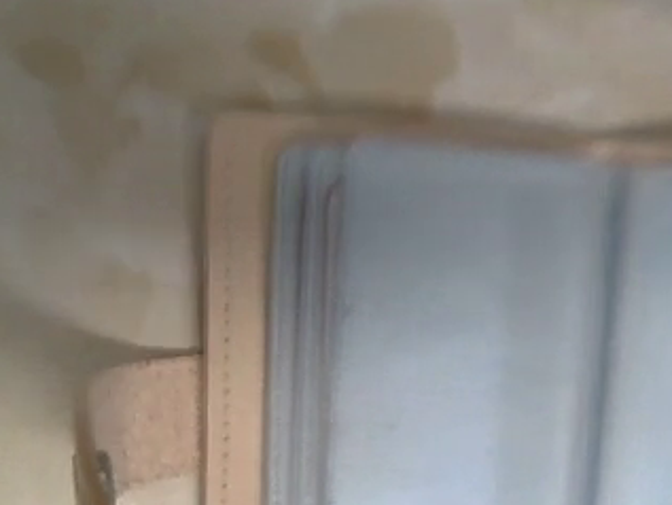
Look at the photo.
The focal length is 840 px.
Estimate, in the real 3D scene, the distance from the surface at (x=361, y=85) to the strap at (x=132, y=448). A rough figure will do.
8 cm
The surface at (x=605, y=317) further away than the strap at (x=132, y=448)? Answer yes or no.
yes
What distance separates the card holder at (x=556, y=385) from the camera? A rough figure will do.
16 cm
I want to know how far the surface at (x=230, y=194) is from the camera. A rough figure will do.
14 cm
Depth ordering question: the surface at (x=651, y=162) in front of the surface at (x=77, y=238) relative to the camera? Answer yes or no.
no
Can you tell how far the surface at (x=314, y=442) is from the camera? A rough figure will do.
15 cm
